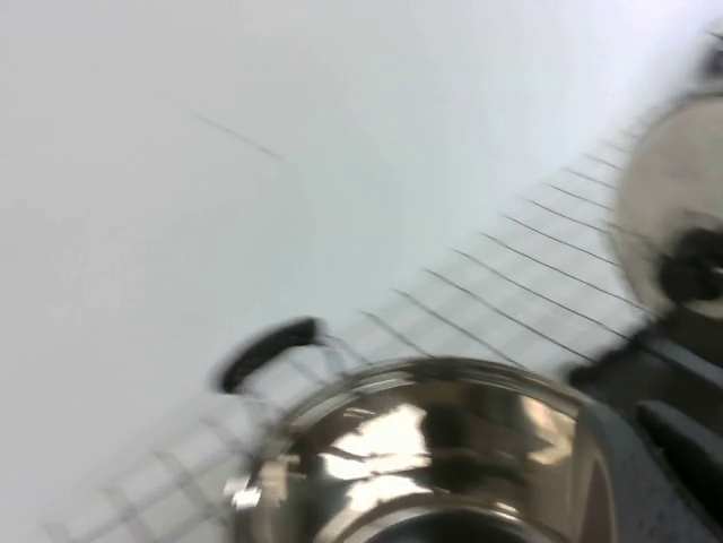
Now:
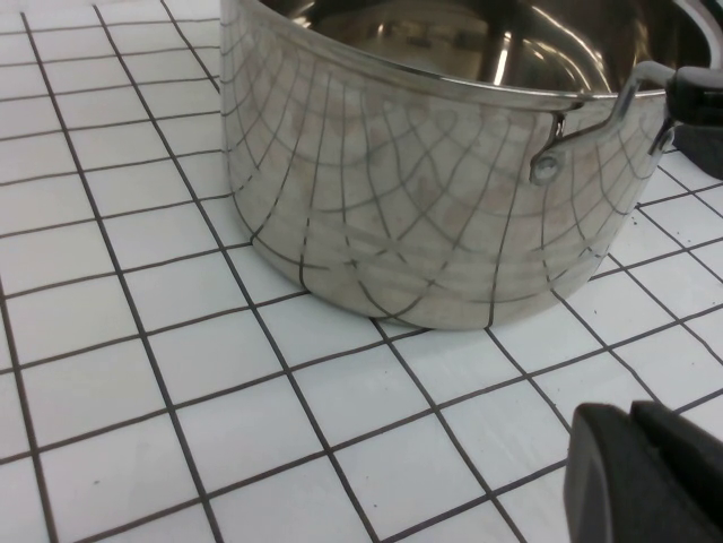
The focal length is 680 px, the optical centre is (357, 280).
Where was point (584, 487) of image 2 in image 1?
on the gripper
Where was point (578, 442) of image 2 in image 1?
on the gripper
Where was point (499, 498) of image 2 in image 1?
out of view
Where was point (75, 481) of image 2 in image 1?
out of view
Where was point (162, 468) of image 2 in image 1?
out of view
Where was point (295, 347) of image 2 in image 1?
out of view
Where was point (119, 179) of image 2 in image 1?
out of view
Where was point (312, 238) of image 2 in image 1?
out of view
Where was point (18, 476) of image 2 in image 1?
out of view
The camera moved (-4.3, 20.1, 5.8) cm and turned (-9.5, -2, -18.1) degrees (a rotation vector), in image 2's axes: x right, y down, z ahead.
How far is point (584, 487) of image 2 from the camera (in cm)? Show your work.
Match in image 1: it moves with the camera, so can't triangulate
Depth ~ 10.2 cm
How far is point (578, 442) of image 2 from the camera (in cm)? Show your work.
Match in image 1: it moves with the camera, so can't triangulate
Depth ~ 10.7 cm
